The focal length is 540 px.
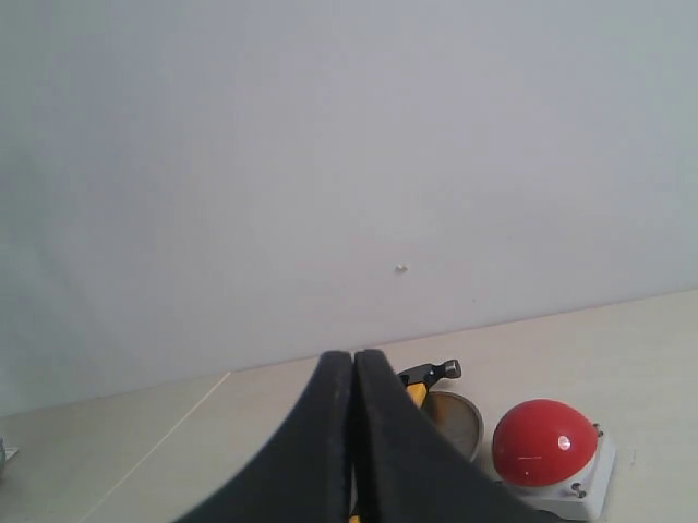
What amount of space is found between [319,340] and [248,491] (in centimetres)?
93.0

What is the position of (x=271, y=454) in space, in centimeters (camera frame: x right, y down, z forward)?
(-1.1, 3.0, 7.7)

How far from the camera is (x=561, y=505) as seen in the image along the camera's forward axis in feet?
1.434

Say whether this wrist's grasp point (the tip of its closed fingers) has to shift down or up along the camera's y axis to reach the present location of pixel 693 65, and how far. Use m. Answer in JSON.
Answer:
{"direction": "up", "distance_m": 0.212}

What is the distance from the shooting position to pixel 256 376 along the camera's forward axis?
1060 millimetres

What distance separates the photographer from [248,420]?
35.77 inches

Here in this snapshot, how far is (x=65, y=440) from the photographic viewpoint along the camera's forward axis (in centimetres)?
126.0

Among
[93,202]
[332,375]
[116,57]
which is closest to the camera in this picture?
[332,375]

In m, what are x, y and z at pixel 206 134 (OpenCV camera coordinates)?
(-0.221, -0.168, 0.846)

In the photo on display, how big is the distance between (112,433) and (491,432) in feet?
2.930

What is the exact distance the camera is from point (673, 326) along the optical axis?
1.982 ft

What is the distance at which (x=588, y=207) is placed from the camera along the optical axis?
0.662 meters

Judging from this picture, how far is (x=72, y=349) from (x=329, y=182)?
0.904 meters

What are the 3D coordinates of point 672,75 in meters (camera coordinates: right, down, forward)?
(0.337, -0.172, 0.562)

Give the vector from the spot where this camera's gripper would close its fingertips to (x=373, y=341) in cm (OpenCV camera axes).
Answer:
(4.3, 13.8, 80.2)

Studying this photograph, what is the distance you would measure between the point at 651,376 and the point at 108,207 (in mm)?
912

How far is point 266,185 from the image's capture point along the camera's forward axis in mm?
848

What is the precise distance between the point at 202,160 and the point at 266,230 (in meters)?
0.153

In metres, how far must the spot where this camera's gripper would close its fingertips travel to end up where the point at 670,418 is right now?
0.487

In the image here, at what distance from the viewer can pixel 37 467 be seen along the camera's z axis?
1.185 metres

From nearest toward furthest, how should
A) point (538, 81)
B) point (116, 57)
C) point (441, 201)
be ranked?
point (538, 81) → point (441, 201) → point (116, 57)

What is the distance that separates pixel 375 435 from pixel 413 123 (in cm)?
65.2

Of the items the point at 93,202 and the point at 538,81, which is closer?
the point at 538,81

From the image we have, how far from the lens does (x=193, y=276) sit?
1.021m

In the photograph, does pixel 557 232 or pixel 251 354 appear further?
pixel 251 354

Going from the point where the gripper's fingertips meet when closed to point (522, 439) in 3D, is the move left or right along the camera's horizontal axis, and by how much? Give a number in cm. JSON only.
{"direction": "right", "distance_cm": 14.7}

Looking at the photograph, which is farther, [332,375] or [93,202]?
[93,202]
